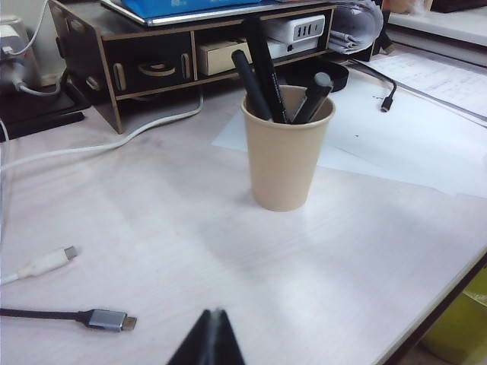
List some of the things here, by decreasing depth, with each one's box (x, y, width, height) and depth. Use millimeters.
- black tape roll: [284, 58, 65, 34], 547 mm
- white paper sheet: [368, 53, 119, 67], 544 mm
- white power strip: [264, 15, 62, 30], 501 mm
- black USB cable: [349, 59, 48, 54], 482 mm
- small cardboard box: [197, 40, 55, 35], 446 mm
- white paper sheet: [213, 70, 274, 128], 414 mm
- black desk organizer: [49, 0, 287, 133], 365 mm
- black pen: [231, 49, 41, 71], 271 mm
- beige paper cup: [241, 86, 94, 125], 270 mm
- black pen: [243, 17, 45, 106], 267 mm
- white USB-C cable: [0, 246, 78, 39], 255 mm
- black pen: [291, 72, 42, 52], 244 mm
- black USB cable: [0, 309, 137, 23], 216 mm

